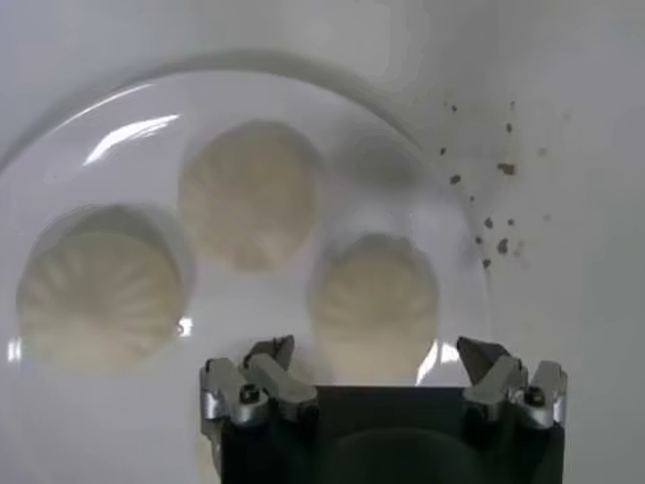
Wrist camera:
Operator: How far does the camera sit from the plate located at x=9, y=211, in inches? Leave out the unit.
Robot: 9.4
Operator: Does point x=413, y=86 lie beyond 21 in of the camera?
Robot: no
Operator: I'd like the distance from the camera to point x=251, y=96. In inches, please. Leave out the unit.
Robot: 10.1
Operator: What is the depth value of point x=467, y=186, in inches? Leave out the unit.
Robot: 11.6
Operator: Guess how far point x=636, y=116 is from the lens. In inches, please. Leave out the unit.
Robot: 12.2
